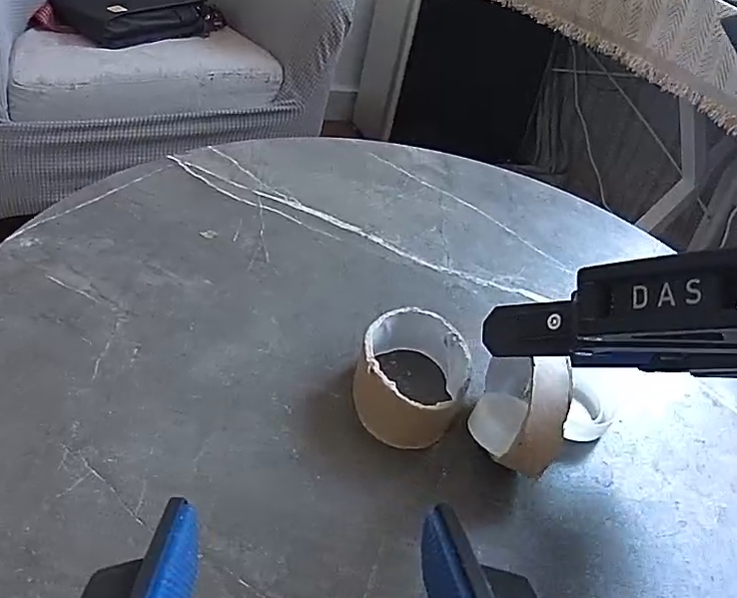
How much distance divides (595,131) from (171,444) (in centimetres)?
163.5

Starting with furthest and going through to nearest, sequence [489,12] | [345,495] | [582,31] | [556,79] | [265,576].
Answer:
[556,79], [489,12], [582,31], [345,495], [265,576]

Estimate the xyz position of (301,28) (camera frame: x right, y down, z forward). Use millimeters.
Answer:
(-109, -480, 1006)

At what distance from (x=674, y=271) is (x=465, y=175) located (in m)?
0.296

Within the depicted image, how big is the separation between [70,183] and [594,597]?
1.025 meters

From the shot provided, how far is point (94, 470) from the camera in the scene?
179mm

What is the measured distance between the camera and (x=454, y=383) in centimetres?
23.8

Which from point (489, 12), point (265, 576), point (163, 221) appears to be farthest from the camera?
point (489, 12)

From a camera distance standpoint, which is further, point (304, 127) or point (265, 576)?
point (304, 127)

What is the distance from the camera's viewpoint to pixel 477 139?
1.722m

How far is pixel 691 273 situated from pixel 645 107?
59.90 inches

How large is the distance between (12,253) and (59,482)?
0.444 feet

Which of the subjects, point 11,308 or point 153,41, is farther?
point 153,41

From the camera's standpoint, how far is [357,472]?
8.03 inches

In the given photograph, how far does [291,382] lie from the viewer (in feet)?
0.756

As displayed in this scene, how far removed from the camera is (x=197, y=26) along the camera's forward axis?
1096mm

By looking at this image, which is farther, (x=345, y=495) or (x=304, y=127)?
(x=304, y=127)

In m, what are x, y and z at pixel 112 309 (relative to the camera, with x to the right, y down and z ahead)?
(-0.106, 0.003, 0.240)

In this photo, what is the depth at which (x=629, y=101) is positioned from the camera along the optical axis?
4.804ft

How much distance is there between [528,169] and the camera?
1.699m

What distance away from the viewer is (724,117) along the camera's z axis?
31.62 inches

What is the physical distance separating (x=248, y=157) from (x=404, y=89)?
4.187 ft

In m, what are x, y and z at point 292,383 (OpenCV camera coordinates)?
(-0.029, 0.032, 0.231)
